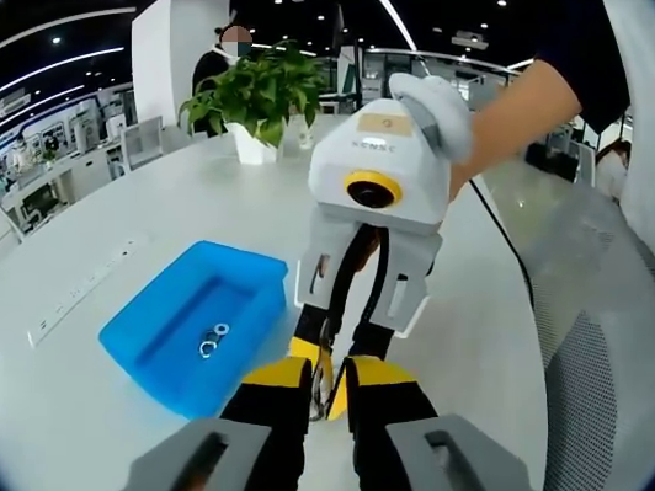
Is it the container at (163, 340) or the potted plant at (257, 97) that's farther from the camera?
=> potted plant
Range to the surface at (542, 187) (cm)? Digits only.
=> 295.8
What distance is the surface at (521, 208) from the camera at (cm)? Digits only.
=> 234.2
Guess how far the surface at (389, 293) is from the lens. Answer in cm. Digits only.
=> 14.6
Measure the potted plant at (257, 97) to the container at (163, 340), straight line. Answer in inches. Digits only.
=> 21.3
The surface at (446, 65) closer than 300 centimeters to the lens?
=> No
